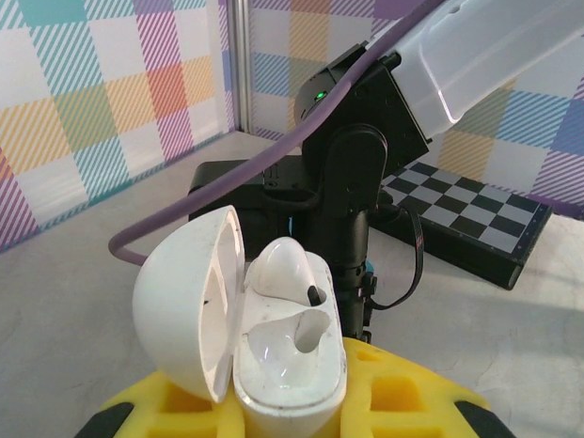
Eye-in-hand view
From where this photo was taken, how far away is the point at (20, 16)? roughly 46 cm
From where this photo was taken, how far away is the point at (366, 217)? roughly 25 cm
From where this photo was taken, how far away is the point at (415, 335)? roughly 40 cm
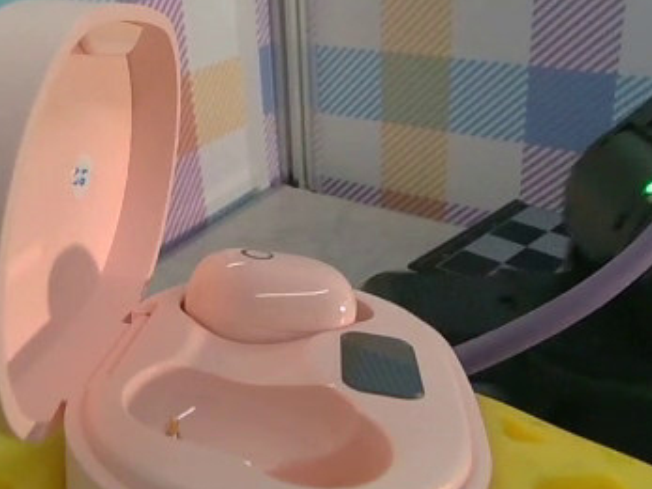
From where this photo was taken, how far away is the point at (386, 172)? roughly 93 cm
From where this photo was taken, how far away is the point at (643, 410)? roughly 24 cm
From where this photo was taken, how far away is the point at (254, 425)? roughly 7 cm
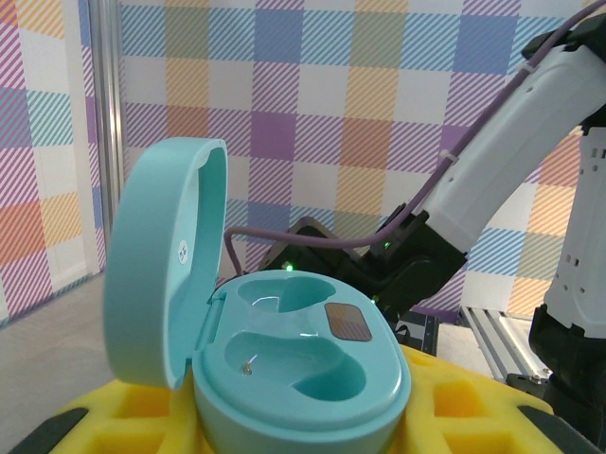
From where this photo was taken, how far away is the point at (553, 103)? roughly 29 cm
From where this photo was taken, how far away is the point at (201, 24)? roughly 69 cm
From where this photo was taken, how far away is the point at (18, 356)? roughly 49 cm
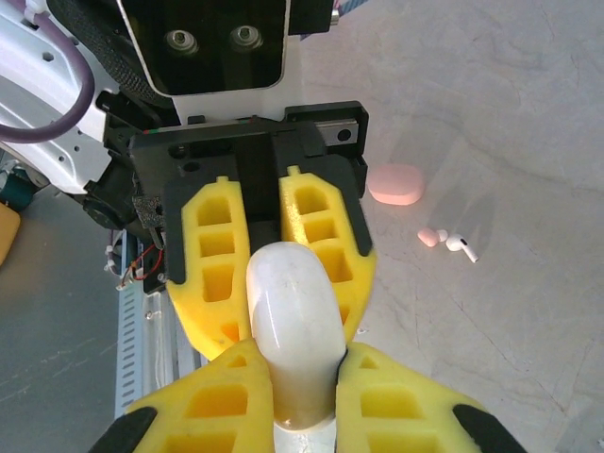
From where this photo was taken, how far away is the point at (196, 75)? roughly 11 cm
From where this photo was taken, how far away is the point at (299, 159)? roughly 13 cm
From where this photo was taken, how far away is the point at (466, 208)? roughly 37 cm
